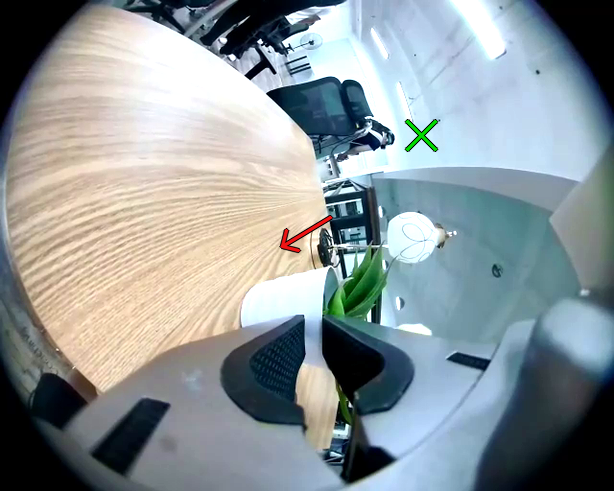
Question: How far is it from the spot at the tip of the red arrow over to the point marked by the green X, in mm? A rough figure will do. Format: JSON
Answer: {"answer_mm": 5244}

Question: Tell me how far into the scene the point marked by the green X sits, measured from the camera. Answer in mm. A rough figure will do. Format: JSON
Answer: {"answer_mm": 2926}

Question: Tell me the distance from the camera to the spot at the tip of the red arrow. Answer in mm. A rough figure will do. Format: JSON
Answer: {"answer_mm": 257}

